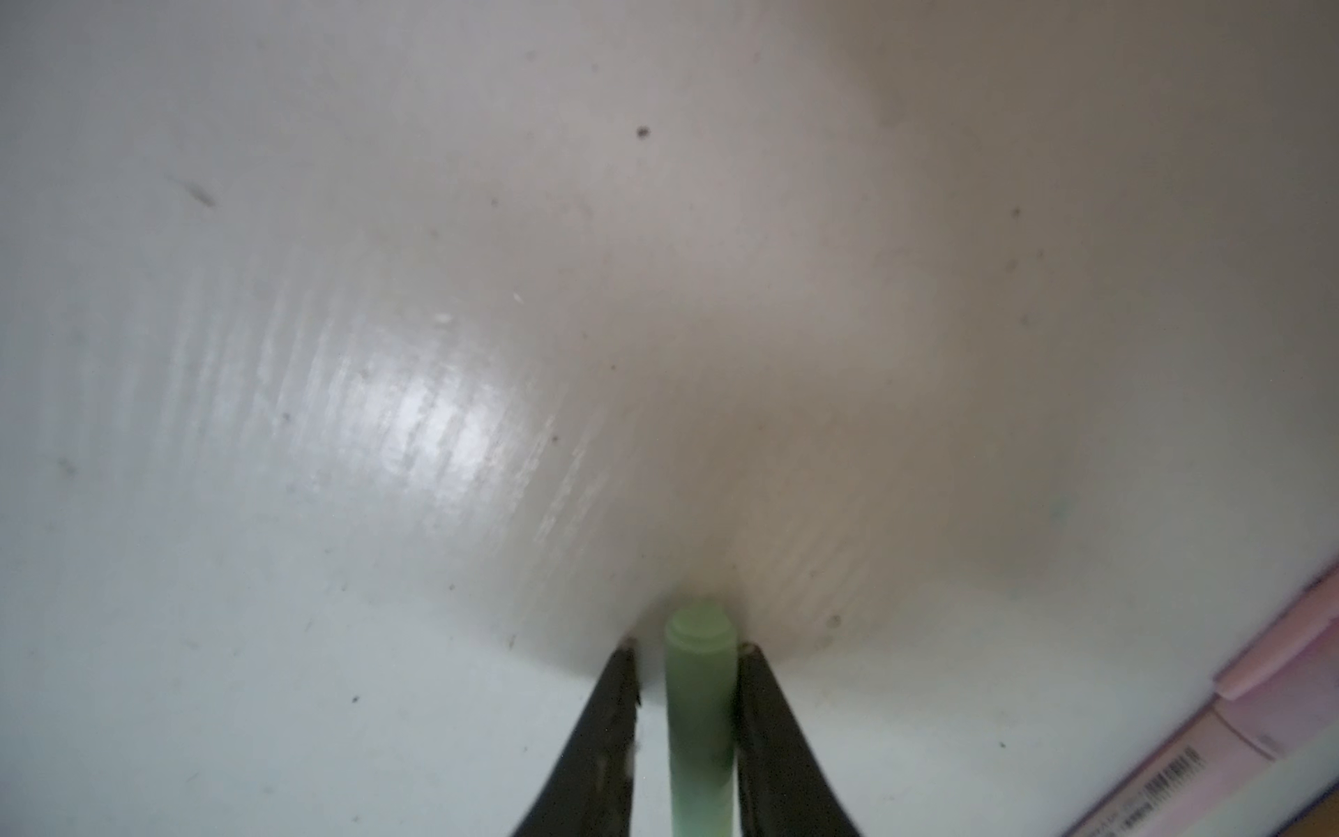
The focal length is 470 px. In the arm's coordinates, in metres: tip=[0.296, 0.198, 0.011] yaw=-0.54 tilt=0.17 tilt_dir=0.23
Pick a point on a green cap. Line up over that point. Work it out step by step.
Green cap: at (699, 696)
Spot straight below the gripper: (681, 674)
Offset right in the image: about 0.002 m
Offset up in the image: about 0.004 m
Image right, in the arm's axes = (cos(yaw), sin(yaw)) = (cos(-0.54), sin(-0.54)) = (0.858, -0.514)
Image up, in the arm's axes = (-sin(yaw), cos(yaw)) = (0.514, 0.858)
Move = offset right * image right + offset up * image up = 0.002 * (0.858, -0.514) + 0.004 * (0.514, 0.858) = (0.004, 0.002) m
Goal = tip + move = (0.296, 0.198) + (0.004, 0.002) = (0.300, 0.200) m
Distance to move = sqrt(0.004^2 + 0.002^2) = 0.004 m
Lined up to begin with (within 0.02 m)? 0.004 < 0.02, so yes
